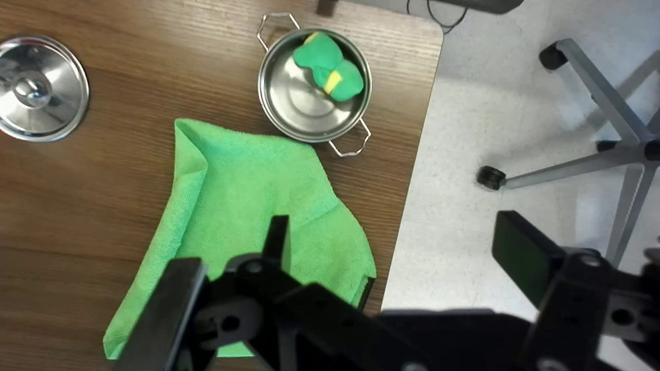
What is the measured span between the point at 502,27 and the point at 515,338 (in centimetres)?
114.5

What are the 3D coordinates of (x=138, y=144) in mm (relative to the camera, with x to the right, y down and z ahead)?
(-188, -41, 370)

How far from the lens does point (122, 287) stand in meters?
0.39

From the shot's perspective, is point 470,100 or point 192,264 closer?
point 192,264

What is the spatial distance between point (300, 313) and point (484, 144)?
1.10 m

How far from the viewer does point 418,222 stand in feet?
3.64

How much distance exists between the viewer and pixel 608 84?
0.95 meters

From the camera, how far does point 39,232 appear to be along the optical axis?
1.240ft

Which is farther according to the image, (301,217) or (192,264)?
(301,217)

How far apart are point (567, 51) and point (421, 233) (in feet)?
2.03

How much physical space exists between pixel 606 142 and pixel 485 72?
0.40m

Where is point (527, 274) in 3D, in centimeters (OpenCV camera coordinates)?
(7.2, 3.3, 13.9)

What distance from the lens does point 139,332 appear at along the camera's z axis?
3.47 inches

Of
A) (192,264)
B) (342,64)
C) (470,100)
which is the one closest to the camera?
(192,264)

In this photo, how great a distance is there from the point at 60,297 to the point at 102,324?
1.95 inches

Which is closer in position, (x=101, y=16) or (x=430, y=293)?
(x=101, y=16)

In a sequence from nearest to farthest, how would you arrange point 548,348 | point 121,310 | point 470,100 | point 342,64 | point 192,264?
1. point 548,348
2. point 192,264
3. point 342,64
4. point 121,310
5. point 470,100

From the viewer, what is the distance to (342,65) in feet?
1.11

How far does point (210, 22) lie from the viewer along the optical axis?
1.179 ft

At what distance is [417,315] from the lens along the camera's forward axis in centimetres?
10.2

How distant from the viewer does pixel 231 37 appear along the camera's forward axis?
362 mm

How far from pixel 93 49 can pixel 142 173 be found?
0.12 meters

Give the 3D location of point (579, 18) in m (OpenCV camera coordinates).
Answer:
(0.687, -0.464, 1.046)
